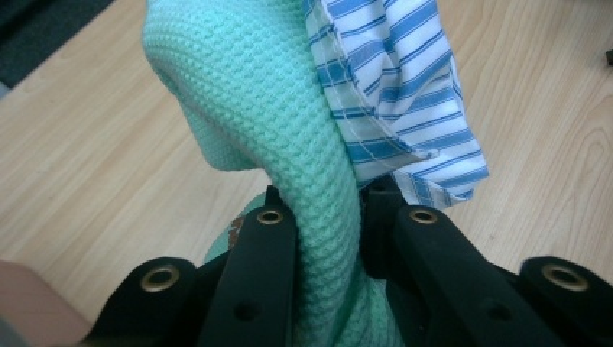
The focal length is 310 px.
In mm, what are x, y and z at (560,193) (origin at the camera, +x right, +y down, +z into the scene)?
(189, 14, 232)

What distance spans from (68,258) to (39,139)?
4.88 inches

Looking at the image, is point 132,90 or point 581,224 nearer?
point 581,224

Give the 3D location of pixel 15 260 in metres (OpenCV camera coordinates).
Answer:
(-0.228, 0.068, 0.244)

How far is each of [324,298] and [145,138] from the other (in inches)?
10.16

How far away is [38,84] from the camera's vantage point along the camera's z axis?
1.030 ft

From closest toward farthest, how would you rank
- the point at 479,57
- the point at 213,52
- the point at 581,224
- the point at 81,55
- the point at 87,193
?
the point at 213,52 → the point at 581,224 → the point at 87,193 → the point at 479,57 → the point at 81,55

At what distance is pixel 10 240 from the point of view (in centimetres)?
25.1

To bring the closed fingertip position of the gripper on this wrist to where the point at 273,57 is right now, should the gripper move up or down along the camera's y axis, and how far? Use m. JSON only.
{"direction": "up", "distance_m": 0.031}

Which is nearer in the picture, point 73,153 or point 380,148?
point 380,148

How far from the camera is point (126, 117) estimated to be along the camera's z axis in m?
0.290

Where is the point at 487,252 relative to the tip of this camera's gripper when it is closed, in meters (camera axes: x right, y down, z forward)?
(0.118, 0.053, 0.108)

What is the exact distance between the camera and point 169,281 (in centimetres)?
6.0

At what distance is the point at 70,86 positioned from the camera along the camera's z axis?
1.018ft

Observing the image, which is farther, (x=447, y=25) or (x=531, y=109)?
(x=447, y=25)

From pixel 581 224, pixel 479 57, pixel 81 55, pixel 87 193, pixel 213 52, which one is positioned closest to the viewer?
pixel 213 52

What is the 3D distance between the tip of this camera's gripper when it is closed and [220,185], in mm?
165

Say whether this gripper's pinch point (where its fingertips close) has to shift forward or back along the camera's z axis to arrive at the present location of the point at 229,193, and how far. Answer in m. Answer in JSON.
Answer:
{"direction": "forward", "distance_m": 0.141}

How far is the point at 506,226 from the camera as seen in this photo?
0.739 ft

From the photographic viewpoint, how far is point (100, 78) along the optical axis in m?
0.311

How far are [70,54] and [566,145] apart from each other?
47.4cm

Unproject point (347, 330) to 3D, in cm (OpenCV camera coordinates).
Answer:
(1.1, 4.3, 8.6)

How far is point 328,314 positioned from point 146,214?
218 mm

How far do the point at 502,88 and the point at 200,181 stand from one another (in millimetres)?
271

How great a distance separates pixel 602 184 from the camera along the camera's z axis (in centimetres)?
23.3

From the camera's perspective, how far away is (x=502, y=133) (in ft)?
0.837

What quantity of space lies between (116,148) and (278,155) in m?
0.259
